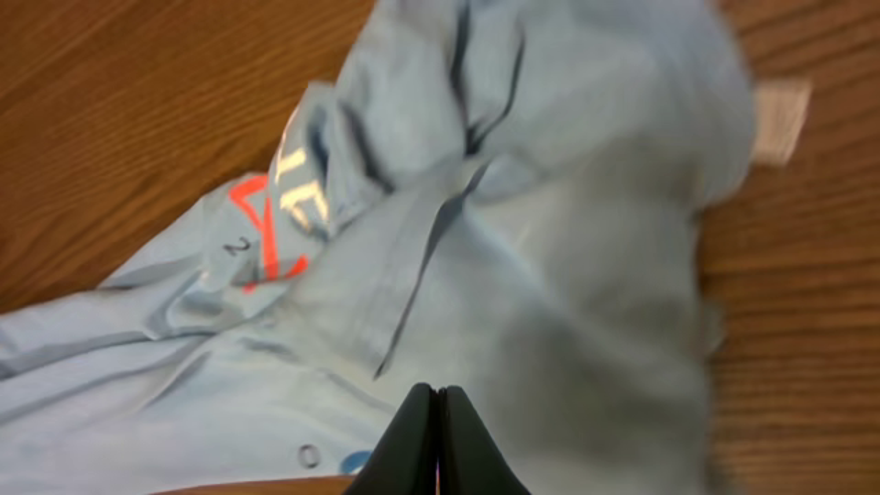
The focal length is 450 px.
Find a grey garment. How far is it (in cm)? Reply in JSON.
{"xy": [490, 183], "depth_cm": 19.7}
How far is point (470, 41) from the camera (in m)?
0.194
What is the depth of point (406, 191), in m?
0.207
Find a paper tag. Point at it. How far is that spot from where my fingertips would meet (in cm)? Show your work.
Where the fingertips would meet: pixel (434, 409), depth ≈ 9.5 cm
Paper tag: pixel (780, 94), depth ≈ 16.2 cm
Ahead = object depth - fingertip depth = 16.2 - 9.5 = 6.7 cm
Right of the fingertips ≈ 12.6 cm
Down from the fingertips ≈ -9.0 cm
Straight-line distance = √(ahead² + right² + down²) = √(6.7² + 12.6² + (-9.0)²) = 16.9 cm
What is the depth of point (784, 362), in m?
0.178
